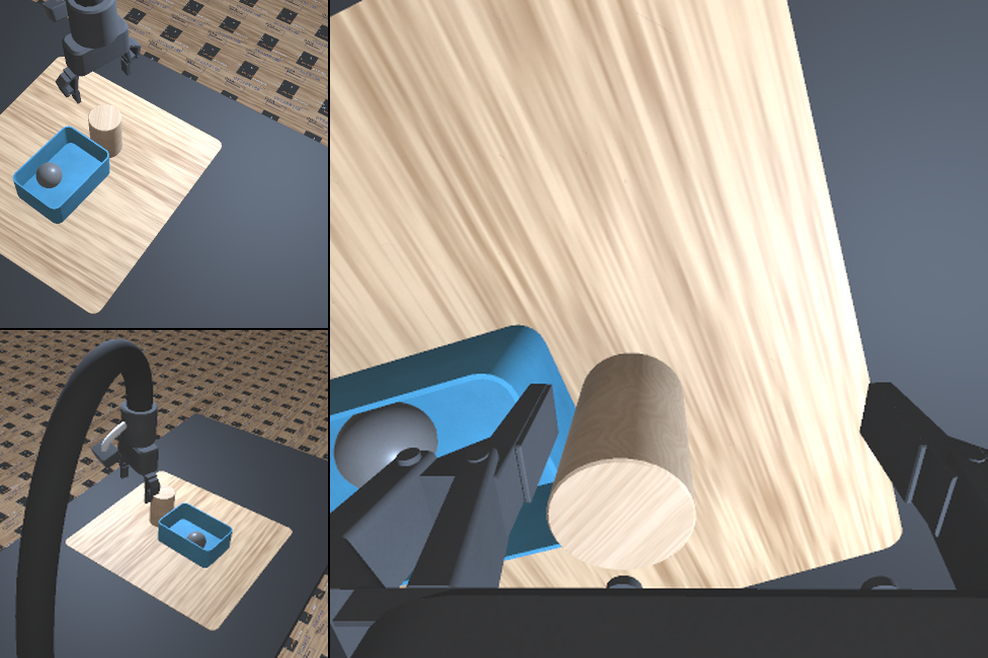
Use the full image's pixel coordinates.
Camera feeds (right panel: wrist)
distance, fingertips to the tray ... 0.161 m
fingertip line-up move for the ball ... Left by 0.141 m, then down by 0.048 m
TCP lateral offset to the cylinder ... Left by 0.027 m
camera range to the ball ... 0.197 m
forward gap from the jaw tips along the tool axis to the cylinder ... 0.007 m
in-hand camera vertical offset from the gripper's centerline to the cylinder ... Down by 0.029 m
